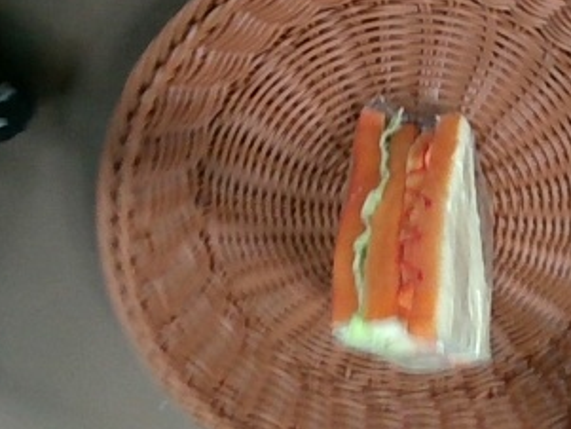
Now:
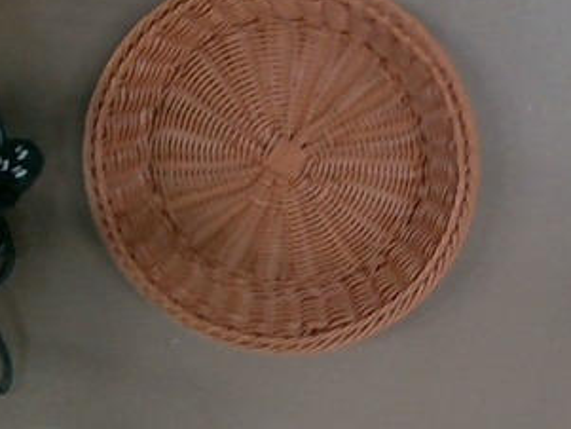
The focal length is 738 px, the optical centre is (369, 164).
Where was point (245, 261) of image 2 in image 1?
[301, 331]
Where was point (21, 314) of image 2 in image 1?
out of view
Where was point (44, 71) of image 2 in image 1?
out of view
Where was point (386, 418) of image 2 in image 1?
out of view
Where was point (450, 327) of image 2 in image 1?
out of view
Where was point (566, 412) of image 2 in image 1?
out of view
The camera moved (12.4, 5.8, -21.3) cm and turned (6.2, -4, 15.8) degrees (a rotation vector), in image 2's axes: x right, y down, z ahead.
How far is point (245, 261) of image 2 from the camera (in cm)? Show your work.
In image 1: (301, 331)
Lens distortion: small
Corrected for the turn = (301, 331) rotated by (-6.2, 4, -15.8) degrees = (411, 422)
Disparity in x = 411 - 245 = 166 px
Pixels from centre = 411 - 369 = 42 px
Depth = (focal length * move right - pixels from centre * move ahead) / disparity = (738 * 12.4 - 42 * (-21.3)) / 166 = (9151.2 - (-894.6)) / 166 = 10045.8 / 166 = 60.5 cm
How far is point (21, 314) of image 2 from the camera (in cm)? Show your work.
In image 1: out of view, so can't triangulate
Estimated depth: about 62.6 cm
